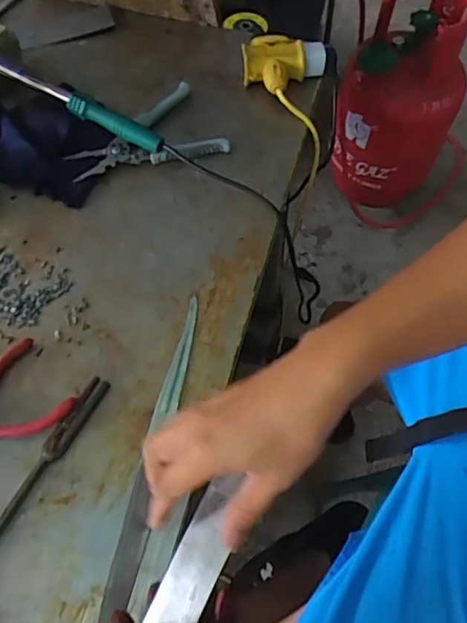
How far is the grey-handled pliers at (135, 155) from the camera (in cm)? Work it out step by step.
Edges: (65, 161), (186, 82)
Physical size across the line of sight ≈ 18.2 cm
Size in the image = √((186 - 65)² + (161 - 82)²) = 145 px
Focal length ≈ 550 px
Distance from the camera = focal length · physical size / size in the image = 550 · 18.2 / 145 = 69.0 cm
